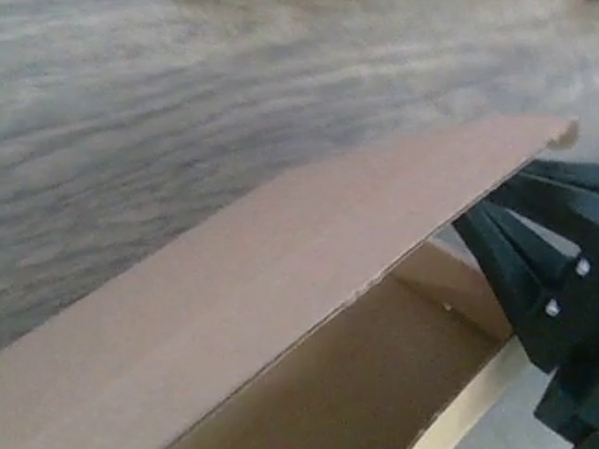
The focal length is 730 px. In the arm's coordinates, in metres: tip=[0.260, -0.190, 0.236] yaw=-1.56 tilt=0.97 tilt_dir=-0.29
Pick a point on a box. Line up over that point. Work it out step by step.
Box: at (275, 334)
Spot straight below the gripper: (174, 430)
Offset right in the image ≈ 0.022 m
Offset up in the image ≈ 0.022 m
Image right, in the arm's axes = (cos(yaw), sin(yaw)) = (cos(-1.56), sin(-1.56)) = (0.011, -1.000)
Image up, in the arm's axes = (-sin(yaw), cos(yaw)) = (1.000, 0.011)
Move = offset right * image right + offset up * image up = 0.022 * (0.011, -1.000) + 0.022 * (1.000, 0.011) = (0.022, -0.022) m
Target = tip + move = (0.260, -0.190) + (0.022, -0.022) = (0.282, -0.212) m
Distance to move = sqrt(0.022^2 + (-0.022)^2) = 0.031 m
Already lined up (within 0.02 m)? 0.031 >= 0.02, so no
